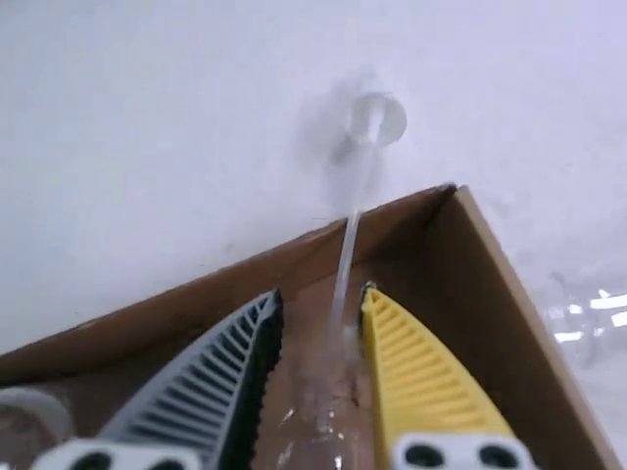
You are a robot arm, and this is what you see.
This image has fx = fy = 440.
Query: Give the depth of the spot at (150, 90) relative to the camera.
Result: 22.1 cm
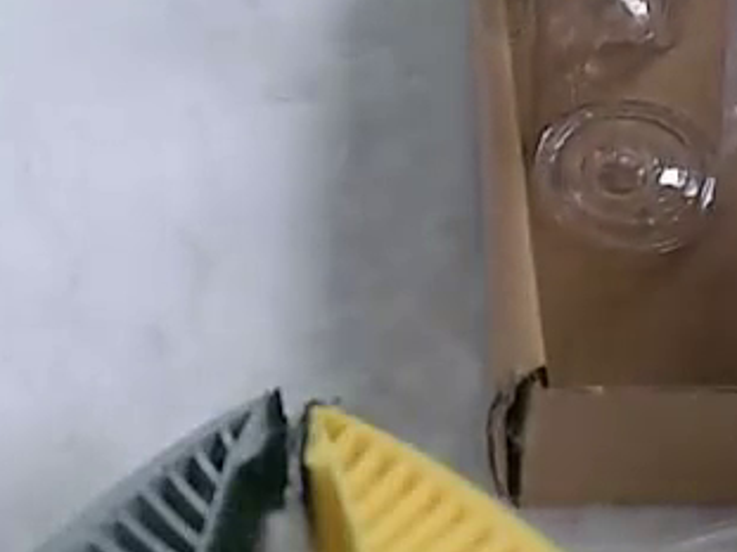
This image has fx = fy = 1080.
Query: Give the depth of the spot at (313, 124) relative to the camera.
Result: 25.7 cm
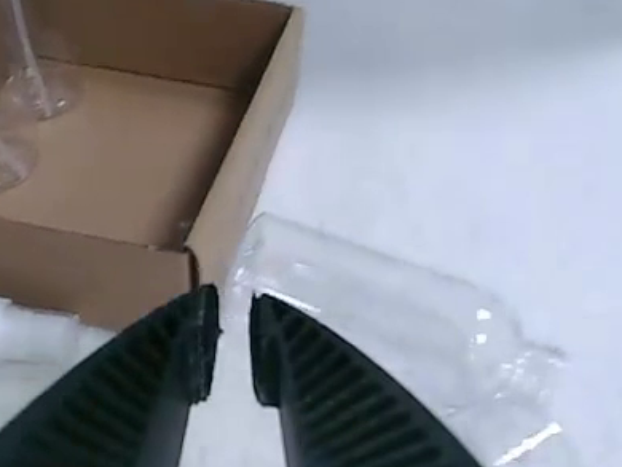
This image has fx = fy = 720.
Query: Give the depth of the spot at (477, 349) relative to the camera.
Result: 26.9 cm
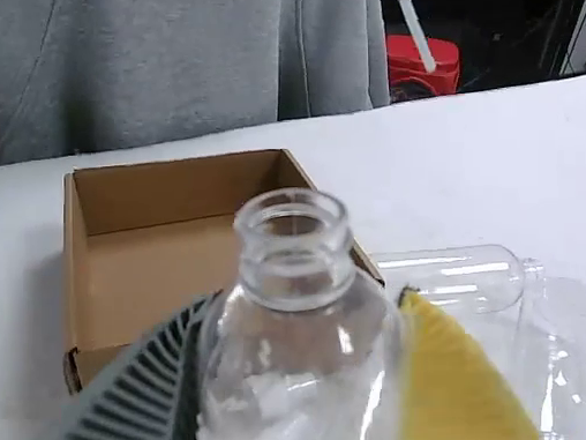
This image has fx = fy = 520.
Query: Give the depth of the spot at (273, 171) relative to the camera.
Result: 39.9 cm
